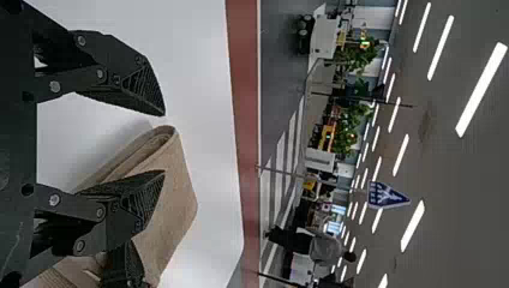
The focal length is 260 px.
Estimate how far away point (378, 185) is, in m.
3.399
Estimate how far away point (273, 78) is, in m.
3.911
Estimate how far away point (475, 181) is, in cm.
314.5
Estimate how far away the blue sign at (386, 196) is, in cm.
302.2
